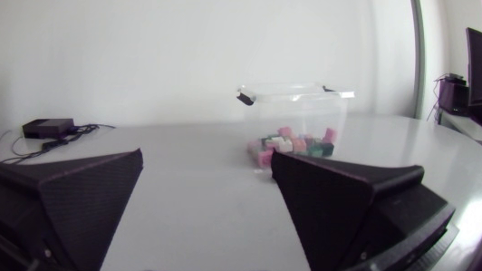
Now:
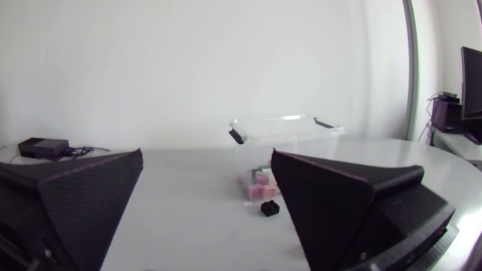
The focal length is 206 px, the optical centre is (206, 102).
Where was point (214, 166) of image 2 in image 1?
[221, 137]
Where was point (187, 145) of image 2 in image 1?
[193, 119]
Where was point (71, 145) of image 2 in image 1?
[75, 123]
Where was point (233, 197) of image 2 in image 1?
[242, 165]
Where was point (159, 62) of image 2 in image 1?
[164, 35]
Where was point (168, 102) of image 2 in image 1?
[174, 75]
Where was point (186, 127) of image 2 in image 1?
[192, 100]
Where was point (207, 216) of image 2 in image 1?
[215, 184]
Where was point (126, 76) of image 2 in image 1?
[131, 50]
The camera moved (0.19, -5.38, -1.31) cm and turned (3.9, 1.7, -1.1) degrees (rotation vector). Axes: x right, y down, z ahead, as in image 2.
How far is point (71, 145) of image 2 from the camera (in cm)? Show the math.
Same point in image 1: (75, 123)
Lens distortion: too large to triangulate
Depth by eye: about 78.0 cm
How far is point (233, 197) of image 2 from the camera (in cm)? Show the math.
Same point in image 1: (242, 165)
Lens distortion: too large to triangulate
Depth by eye: about 47.9 cm
